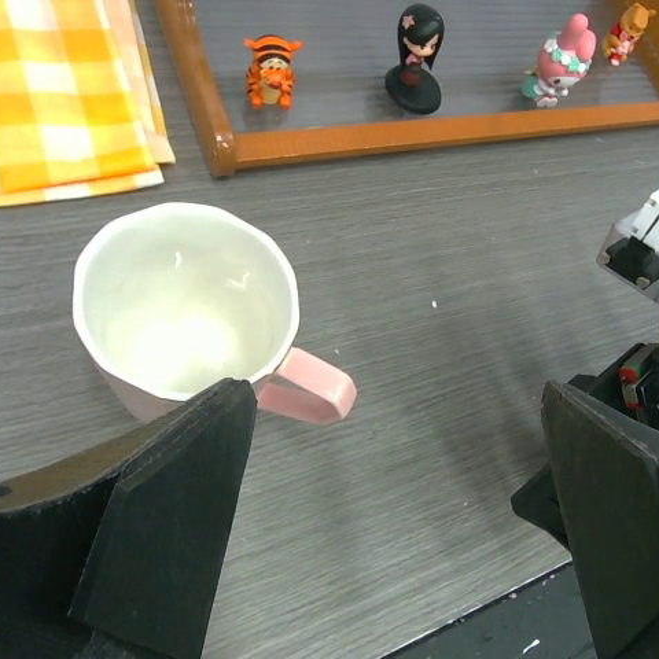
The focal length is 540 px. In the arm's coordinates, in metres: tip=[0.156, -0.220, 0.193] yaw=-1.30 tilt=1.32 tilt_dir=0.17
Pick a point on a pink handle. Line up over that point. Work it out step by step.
Pink handle: at (320, 398)
Going straight down, the gripper lands at: (281, 486)
Error right in the image: about -0.003 m
Error up in the image: about 0.024 m
Image right, in the arm's axes = (cos(yaw), sin(yaw)) = (cos(-1.30), sin(-1.30)) = (0.267, -0.964)
Image up, in the arm's axes = (-sin(yaw), cos(yaw)) = (0.964, 0.267)
Move = error right * image right + error up * image up = -0.003 * (0.267, -0.964) + 0.024 * (0.964, 0.267) = (0.022, 0.009) m
Target = tip + move = (0.156, -0.220) + (0.022, 0.009) = (0.178, -0.211) m
Length of the move = sqrt(0.022^2 + 0.009^2) = 0.024 m
Lined up already (within 0.02 m)? 0.024 >= 0.02, so no
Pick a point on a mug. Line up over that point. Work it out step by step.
Mug: at (186, 291)
Going straight down, the gripper lands at: (281, 486)
Error right in the image: about -0.065 m
Error up in the image: about 0.087 m
Image right, in the arm's axes = (cos(yaw), sin(yaw)) = (cos(-1.30), sin(-1.30)) = (0.267, -0.964)
Image up, in the arm's axes = (-sin(yaw), cos(yaw)) = (0.964, 0.267)
Move = error right * image right + error up * image up = -0.065 * (0.267, -0.964) + 0.087 * (0.964, 0.267) = (0.067, 0.086) m
Target = tip + move = (0.156, -0.220) + (0.067, 0.086) = (0.223, -0.134) m
Length of the move = sqrt(0.067^2 + 0.086^2) = 0.109 m
Lined up already (within 0.02 m)? 0.109 >= 0.02, so no
